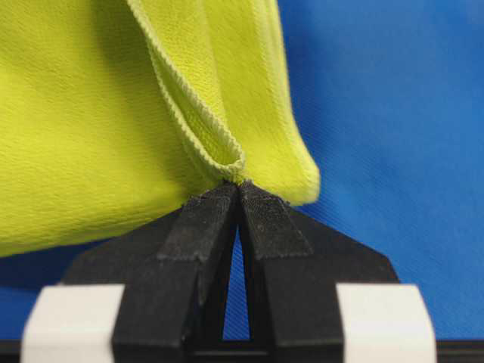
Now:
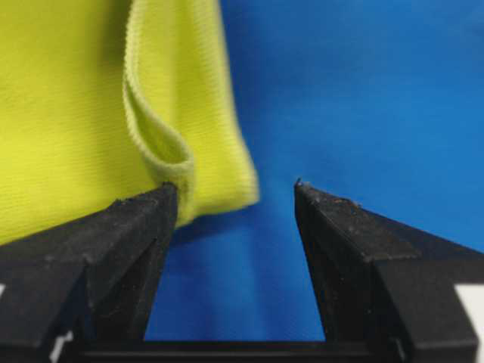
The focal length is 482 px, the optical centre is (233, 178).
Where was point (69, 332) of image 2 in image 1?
on the gripper
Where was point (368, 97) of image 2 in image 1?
[428, 94]
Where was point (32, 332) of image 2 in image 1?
on the gripper
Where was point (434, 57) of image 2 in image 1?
out of view
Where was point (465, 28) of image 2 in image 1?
out of view
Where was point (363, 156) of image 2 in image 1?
[421, 154]
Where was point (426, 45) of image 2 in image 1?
out of view
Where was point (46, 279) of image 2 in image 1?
on the gripper
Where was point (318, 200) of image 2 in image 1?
on the gripper
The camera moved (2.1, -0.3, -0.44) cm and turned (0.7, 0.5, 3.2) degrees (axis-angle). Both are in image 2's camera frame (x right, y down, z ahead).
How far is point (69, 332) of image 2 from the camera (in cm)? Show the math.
Match in image 1: it moves with the camera, so can't triangulate
Estimated depth: about 8.7 cm
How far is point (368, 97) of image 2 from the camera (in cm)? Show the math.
Match in image 1: (428, 94)
Lens distortion: small
With the camera's turn undone = (428, 94) rotated by (-0.7, -0.5, -3.2) degrees = (418, 90)
Shift in x = 418 - 368 = 50 px
Pixels from centre = 418 - 233 = 185 px
Depth = (focal length * move right - pixels from centre * move ahead) / shift = (482 * 2.1 - 185 * (-0.44)) / 50 = (1012.2 - (-81.4)) / 50 = 1093.6 / 50 = 21.9 cm
